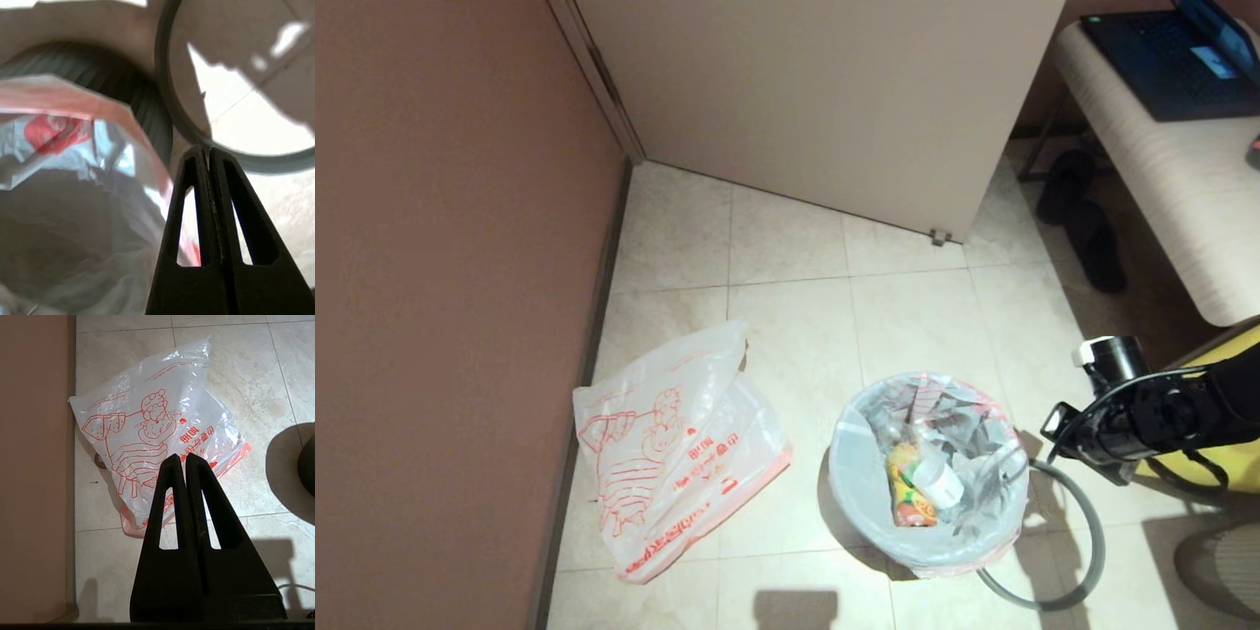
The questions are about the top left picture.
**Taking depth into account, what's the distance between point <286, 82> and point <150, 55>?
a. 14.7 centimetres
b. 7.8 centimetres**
a

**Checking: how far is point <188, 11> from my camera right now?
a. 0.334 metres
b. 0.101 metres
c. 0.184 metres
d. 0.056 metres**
a

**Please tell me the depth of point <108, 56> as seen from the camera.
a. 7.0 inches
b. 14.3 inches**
b

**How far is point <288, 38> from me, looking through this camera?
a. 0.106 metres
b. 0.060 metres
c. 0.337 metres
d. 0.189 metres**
c

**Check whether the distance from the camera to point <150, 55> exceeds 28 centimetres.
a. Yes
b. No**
a

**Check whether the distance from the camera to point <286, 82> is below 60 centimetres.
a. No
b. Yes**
b

